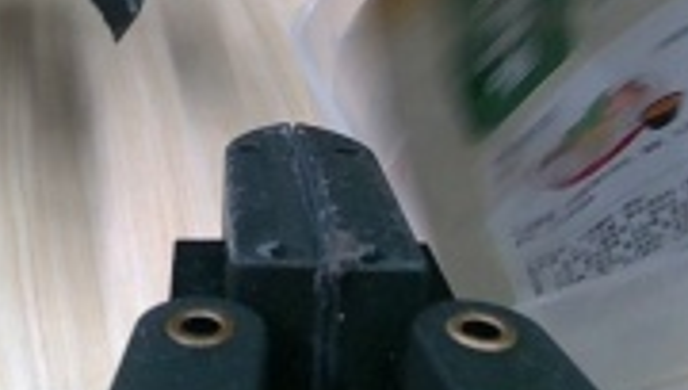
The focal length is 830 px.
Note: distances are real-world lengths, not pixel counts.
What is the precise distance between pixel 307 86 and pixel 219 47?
4.6 centimetres

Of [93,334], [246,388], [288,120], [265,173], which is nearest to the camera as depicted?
[246,388]

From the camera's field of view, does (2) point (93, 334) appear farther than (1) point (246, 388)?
Yes

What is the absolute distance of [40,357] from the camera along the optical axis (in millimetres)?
248

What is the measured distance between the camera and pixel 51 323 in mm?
256

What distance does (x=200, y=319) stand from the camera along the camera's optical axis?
0.076 metres

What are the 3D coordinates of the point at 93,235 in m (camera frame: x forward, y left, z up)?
(0.278, 0.086, -0.014)

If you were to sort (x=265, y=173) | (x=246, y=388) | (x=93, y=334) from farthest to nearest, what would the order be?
1. (x=93, y=334)
2. (x=265, y=173)
3. (x=246, y=388)

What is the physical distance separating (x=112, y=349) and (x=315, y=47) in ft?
0.379

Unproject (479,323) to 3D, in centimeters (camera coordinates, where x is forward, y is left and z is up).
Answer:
(8.0, -1.2, -1.1)

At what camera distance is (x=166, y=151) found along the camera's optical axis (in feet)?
0.994

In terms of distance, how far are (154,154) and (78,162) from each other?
2.9 centimetres

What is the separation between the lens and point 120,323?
256mm

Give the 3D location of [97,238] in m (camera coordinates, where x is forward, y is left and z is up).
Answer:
(0.278, 0.085, -0.015)

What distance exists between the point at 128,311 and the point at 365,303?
19.0cm

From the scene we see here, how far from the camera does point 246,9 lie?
1.172 feet

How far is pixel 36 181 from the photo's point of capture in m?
0.296

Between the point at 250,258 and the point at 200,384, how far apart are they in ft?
0.061

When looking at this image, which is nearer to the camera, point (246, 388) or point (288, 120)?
point (246, 388)

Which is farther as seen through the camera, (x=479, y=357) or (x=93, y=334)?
(x=93, y=334)

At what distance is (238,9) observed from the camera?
0.357 metres

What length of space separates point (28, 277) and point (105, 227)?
0.101ft

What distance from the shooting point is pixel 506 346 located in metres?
0.076
